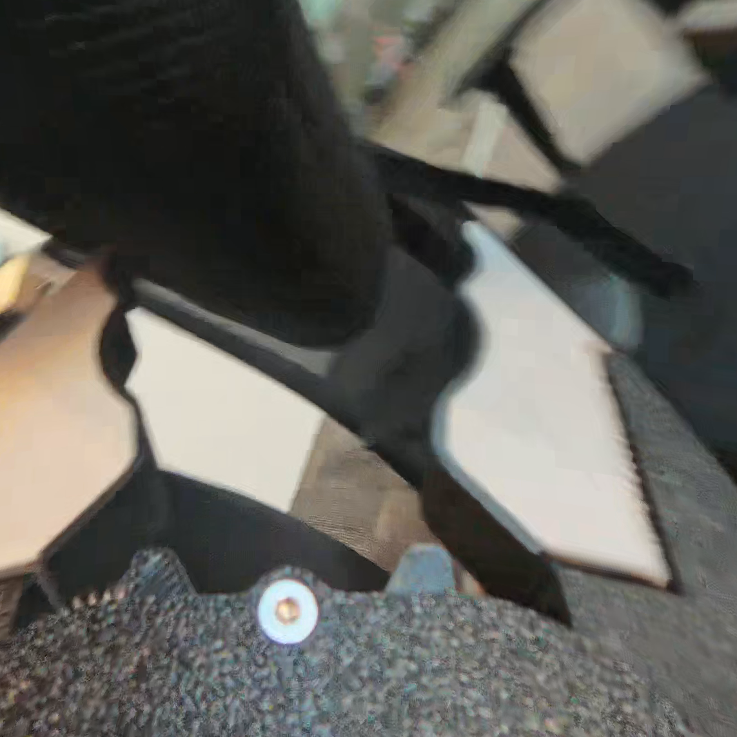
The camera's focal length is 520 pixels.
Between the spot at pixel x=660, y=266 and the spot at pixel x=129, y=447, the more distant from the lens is the spot at pixel x=660, y=266.
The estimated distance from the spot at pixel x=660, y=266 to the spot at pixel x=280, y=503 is 1777 millimeters.
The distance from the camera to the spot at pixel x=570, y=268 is 622 millimeters.
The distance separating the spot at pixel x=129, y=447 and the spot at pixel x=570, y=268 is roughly 622 millimeters.
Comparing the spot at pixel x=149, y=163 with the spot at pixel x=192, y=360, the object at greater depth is the spot at pixel x=192, y=360.
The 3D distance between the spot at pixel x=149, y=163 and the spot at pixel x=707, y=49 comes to 769 millimeters.
